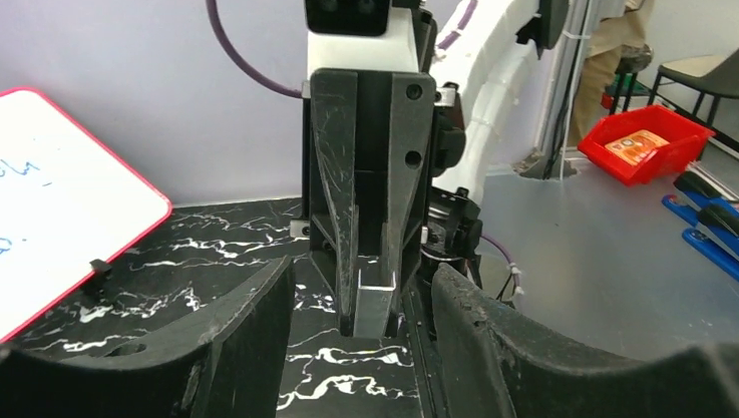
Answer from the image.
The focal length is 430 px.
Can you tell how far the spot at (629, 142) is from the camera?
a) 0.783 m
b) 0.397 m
a
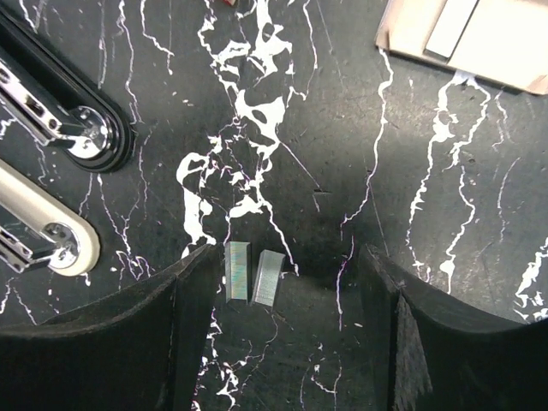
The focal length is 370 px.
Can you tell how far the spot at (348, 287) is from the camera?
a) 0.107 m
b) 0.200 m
b
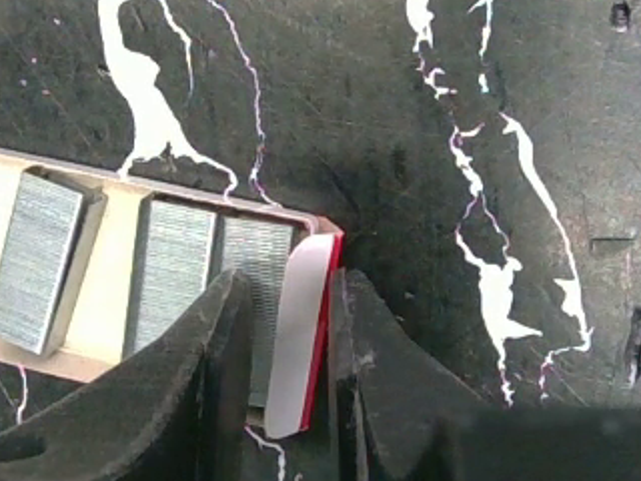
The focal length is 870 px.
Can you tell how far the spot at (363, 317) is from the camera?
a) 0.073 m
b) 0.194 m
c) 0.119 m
c
